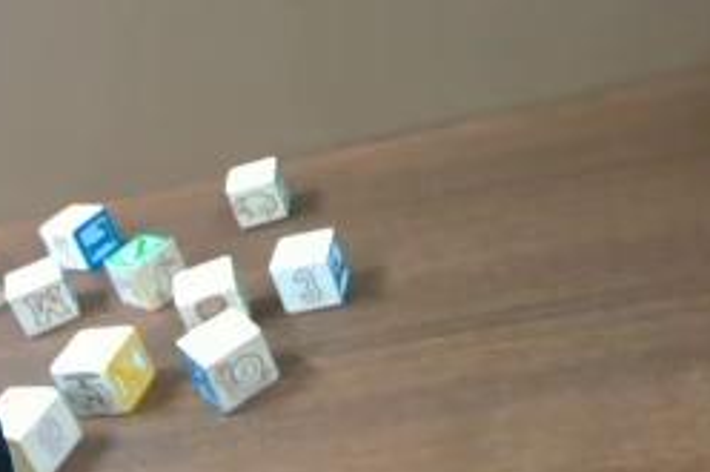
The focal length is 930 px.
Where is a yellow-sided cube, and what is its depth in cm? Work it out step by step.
Pixel: (101, 367)
Opposite edges: (52, 370), (156, 370)
Size in pixels = 156 - 52 = 104 px
Actual size ≈ 4.5 cm
Distance = focal length · actual size / size in pixels = 930 · 4.5 / 104 = 40.2 cm
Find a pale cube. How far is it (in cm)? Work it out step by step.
Pixel: (221, 344)
Opposite edges: (207, 321), (248, 396)
Size in pixels = √((248 - 207)² + (396 - 321)²) = 85 px
Actual size ≈ 3.8 cm
Distance = focal length · actual size / size in pixels = 930 · 3.8 / 85 = 41.6 cm
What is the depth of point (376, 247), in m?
0.509
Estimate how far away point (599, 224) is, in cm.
47.4
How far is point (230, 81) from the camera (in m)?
0.627
